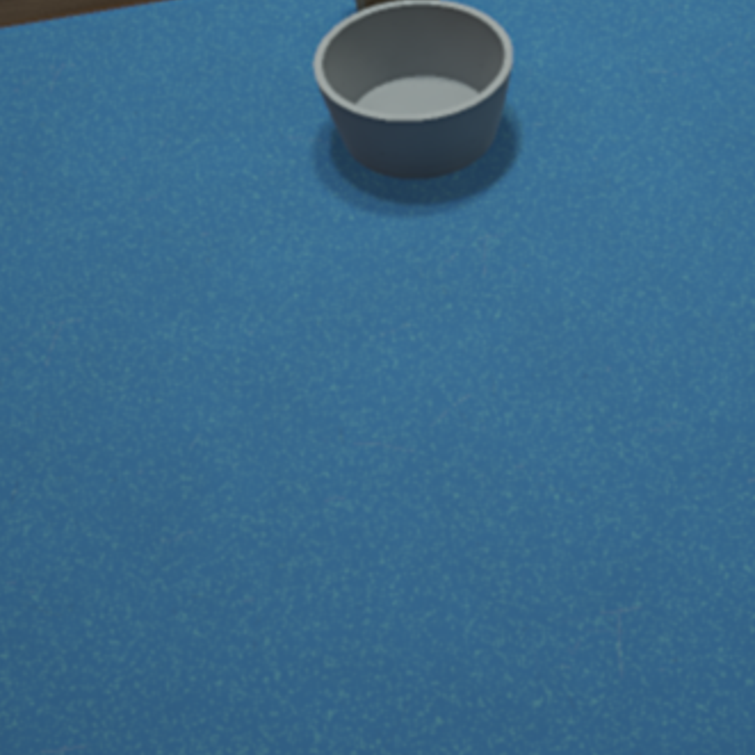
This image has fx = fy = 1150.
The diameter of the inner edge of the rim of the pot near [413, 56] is 11cm.
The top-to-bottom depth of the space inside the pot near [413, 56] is 5cm.
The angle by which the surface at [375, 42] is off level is 80°.
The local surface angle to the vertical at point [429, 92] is 90°.
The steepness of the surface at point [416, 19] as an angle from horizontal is 82°.
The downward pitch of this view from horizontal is 52°.
